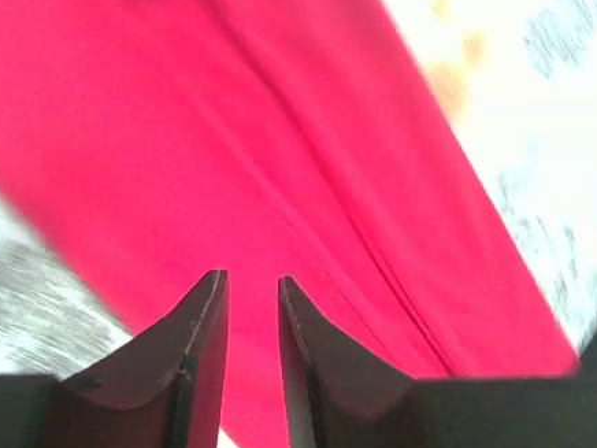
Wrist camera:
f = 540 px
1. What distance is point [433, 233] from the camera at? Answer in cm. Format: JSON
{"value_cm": 34}
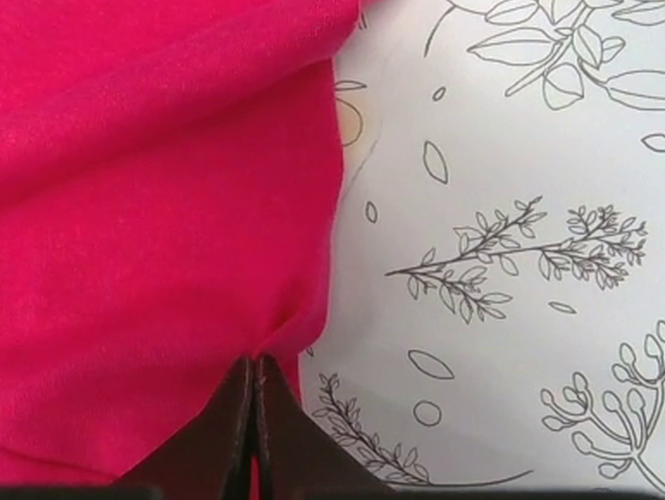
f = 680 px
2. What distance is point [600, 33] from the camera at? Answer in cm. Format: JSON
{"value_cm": 15}
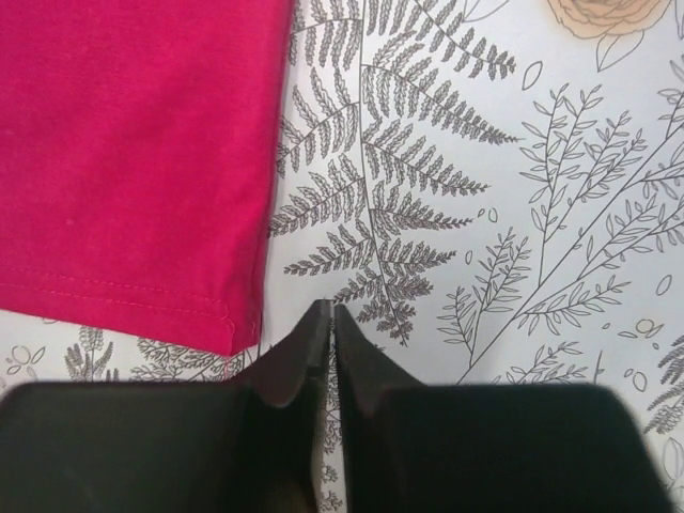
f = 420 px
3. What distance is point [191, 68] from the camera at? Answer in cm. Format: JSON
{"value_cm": 14}
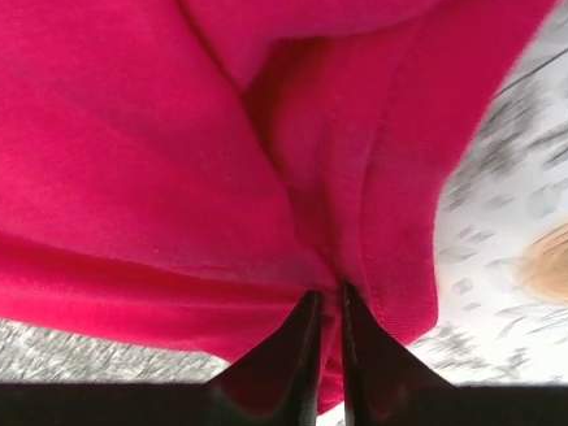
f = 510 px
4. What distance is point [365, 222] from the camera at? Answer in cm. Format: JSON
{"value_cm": 13}
